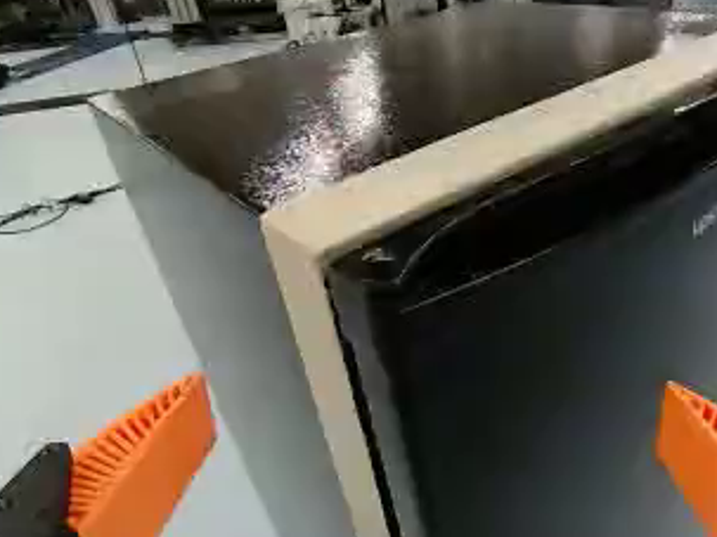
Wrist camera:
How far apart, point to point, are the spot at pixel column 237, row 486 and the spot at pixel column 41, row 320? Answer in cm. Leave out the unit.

99.3

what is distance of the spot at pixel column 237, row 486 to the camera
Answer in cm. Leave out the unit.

111.1

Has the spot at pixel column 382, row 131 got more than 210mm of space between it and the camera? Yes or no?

Yes.

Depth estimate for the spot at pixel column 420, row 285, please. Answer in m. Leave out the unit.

0.205

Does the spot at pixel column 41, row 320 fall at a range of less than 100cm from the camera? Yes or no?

No.

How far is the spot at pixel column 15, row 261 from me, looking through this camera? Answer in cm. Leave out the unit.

217.2

